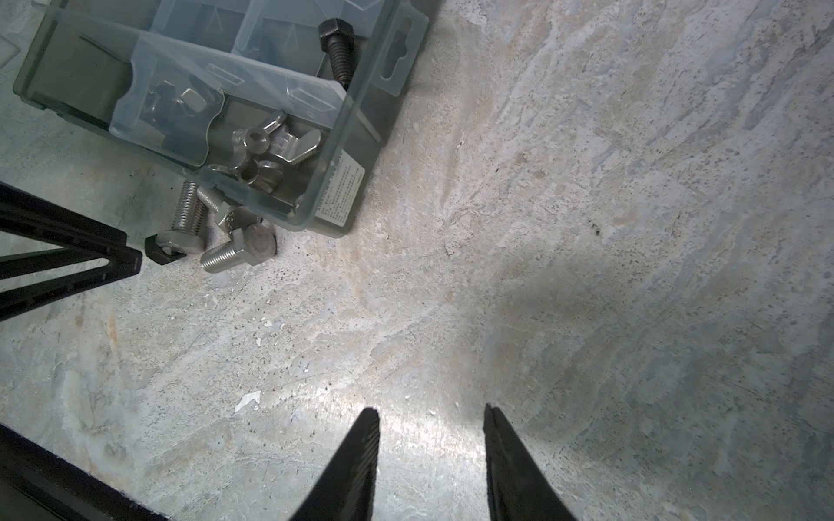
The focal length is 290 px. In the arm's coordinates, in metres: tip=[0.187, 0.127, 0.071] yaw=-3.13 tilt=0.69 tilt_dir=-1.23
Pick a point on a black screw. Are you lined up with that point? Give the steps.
Black screw: at (337, 44)
Spot straight below the gripper: (456, 379)
Error right in the picture ≈ -0.068 m
Error up in the picture ≈ 0.192 m
Picture right, in the arm's axes = (cos(yaw), sin(yaw)) = (cos(-3.13), sin(-3.13)) = (-1.000, -0.012)
Picture up, in the arm's axes = (-sin(yaw), cos(yaw)) = (0.012, -1.000)
Move = error right · picture right + error up · picture up = -0.068 · (-1.000, -0.012) + 0.192 · (0.012, -1.000) = (0.070, -0.191) m
Target = tip + move = (0.187, 0.127) + (0.070, -0.191) = (0.257, -0.064) m
Length of the move = √(0.070² + (-0.191)²) = 0.203 m
Lined up (within 0.02 m)? 0.203 ≥ 0.02, so no
